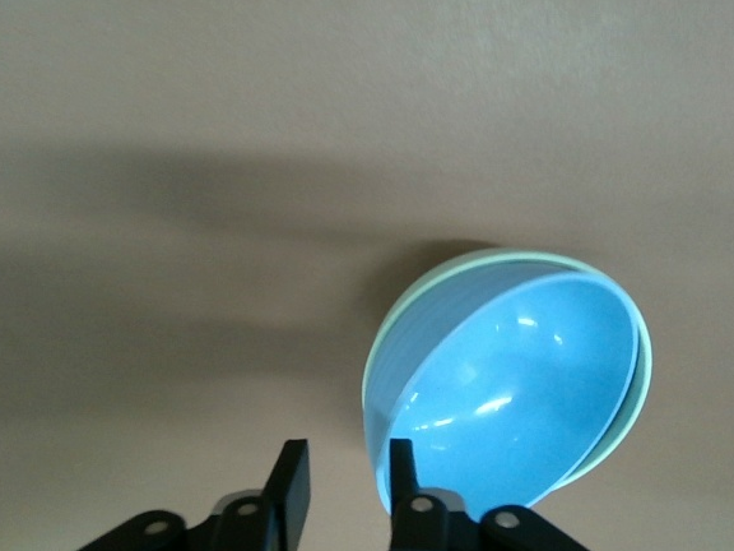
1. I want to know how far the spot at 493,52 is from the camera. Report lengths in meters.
about 0.222 metres
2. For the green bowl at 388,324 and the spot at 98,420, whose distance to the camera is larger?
the spot at 98,420
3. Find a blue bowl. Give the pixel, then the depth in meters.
529,378, 0.255 metres
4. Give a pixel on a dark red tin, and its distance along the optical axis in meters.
no dark red tin visible
